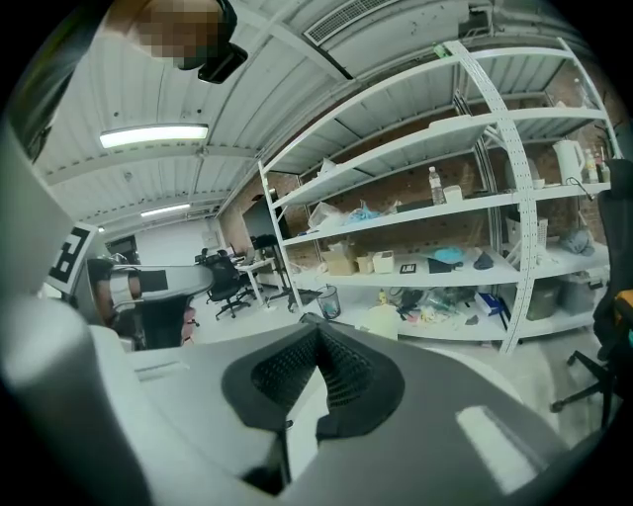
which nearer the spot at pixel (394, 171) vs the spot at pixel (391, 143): The spot at pixel (391, 143)
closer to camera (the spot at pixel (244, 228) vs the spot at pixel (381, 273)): The spot at pixel (381, 273)
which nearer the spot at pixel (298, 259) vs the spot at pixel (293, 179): The spot at pixel (293, 179)
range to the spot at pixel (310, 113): 140 centimeters
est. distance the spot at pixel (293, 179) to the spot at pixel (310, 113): 91 centimeters
